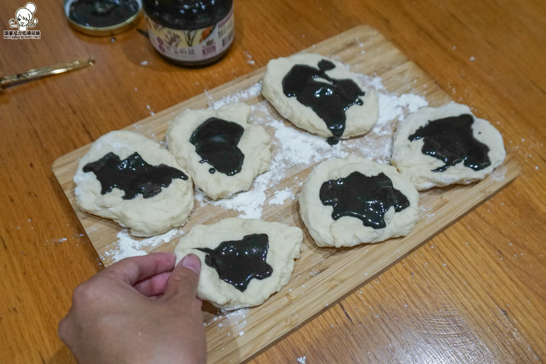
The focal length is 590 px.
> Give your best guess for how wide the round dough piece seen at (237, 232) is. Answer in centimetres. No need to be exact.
about 9 cm
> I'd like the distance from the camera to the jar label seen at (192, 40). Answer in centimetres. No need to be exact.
about 52 cm
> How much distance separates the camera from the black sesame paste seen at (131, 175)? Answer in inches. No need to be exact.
about 19 in
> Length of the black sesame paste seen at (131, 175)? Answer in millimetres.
about 83 mm
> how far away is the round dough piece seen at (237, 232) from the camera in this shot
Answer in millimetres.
about 456 mm
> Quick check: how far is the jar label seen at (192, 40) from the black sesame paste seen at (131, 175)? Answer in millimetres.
about 139 mm
